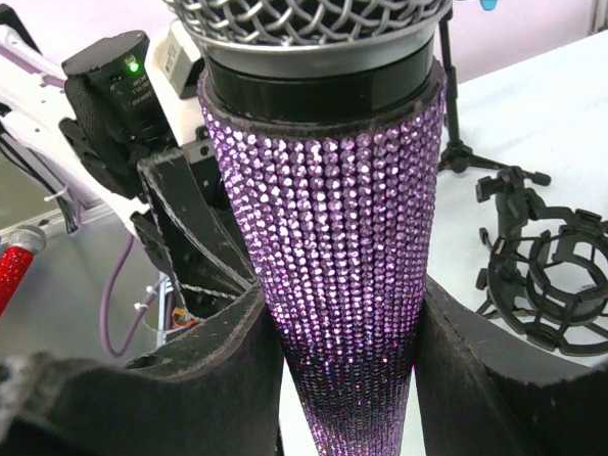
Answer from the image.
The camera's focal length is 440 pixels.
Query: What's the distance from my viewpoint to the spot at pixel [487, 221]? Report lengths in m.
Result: The spot at pixel [487, 221] is at a depth of 0.524 m.
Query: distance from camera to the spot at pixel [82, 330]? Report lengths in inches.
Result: The estimated depth of the spot at pixel [82, 330] from the camera is 24.5 in.
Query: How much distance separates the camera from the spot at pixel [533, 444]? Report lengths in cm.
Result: Seen from the camera, the spot at pixel [533, 444] lies at a depth of 5.3 cm.
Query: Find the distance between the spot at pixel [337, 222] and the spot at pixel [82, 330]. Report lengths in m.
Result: Between the spot at pixel [337, 222] and the spot at pixel [82, 330], the distance is 0.642 m.
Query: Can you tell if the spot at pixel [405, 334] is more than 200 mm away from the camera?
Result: No
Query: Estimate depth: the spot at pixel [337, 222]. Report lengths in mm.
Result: The depth of the spot at pixel [337, 222] is 74 mm.
